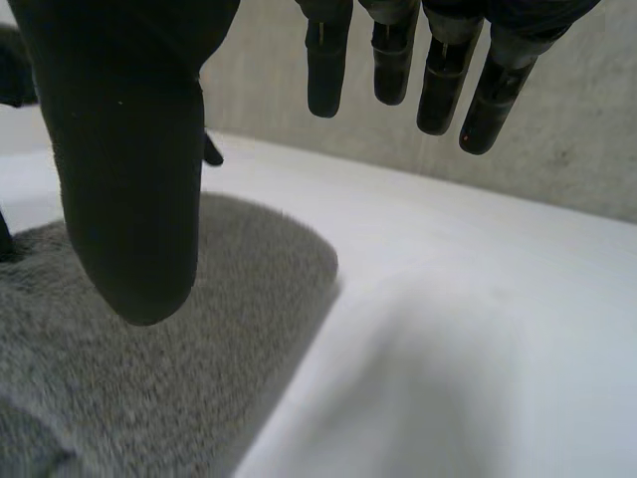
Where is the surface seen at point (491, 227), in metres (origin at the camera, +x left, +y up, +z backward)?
(-0.231, 0.011, -0.513)

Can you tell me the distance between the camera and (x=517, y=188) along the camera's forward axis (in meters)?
0.617

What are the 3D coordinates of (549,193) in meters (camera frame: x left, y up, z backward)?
(-0.358, 0.064, -0.594)

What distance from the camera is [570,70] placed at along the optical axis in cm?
53.5

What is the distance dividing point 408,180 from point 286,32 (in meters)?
0.377

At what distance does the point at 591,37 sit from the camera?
1.684ft

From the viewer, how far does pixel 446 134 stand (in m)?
0.650

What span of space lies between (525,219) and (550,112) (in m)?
0.164

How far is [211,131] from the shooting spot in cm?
93.2

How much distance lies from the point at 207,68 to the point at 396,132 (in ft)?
1.576

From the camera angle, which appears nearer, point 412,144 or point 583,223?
point 583,223

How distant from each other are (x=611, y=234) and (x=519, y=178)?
15.0 centimetres

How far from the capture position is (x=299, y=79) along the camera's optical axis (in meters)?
0.768

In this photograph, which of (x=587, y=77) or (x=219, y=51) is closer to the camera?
(x=587, y=77)

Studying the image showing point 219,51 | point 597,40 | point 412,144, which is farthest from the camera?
point 219,51

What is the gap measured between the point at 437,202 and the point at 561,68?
24.8cm

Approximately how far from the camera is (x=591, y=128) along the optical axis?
54.2 centimetres

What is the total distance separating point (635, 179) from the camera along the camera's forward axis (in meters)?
0.534

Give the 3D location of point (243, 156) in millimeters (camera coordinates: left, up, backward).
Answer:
(140, 154, -765)

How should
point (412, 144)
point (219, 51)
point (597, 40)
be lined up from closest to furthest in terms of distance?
point (597, 40) → point (412, 144) → point (219, 51)

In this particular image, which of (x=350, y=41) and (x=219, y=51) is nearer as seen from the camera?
(x=350, y=41)

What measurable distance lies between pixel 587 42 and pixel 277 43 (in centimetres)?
52.0

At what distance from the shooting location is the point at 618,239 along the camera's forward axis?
1.654 feet
